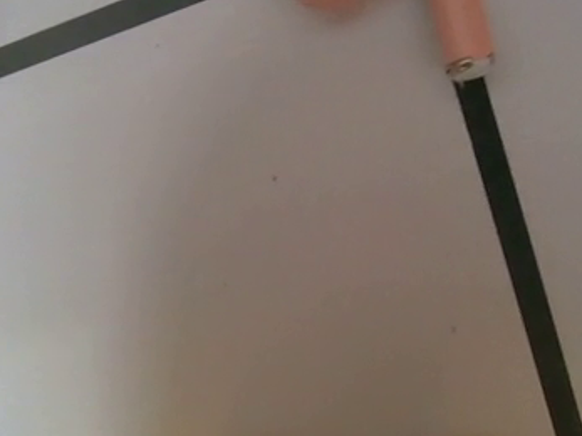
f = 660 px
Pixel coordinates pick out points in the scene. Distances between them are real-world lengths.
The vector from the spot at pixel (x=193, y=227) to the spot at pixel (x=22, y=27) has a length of 0.037 m.
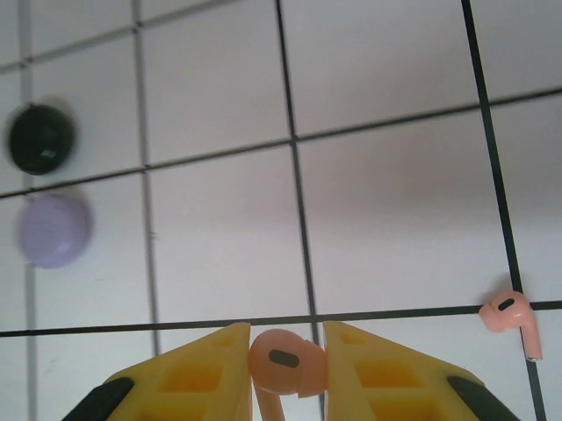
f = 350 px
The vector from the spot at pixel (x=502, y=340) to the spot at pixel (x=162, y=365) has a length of 0.163 m.
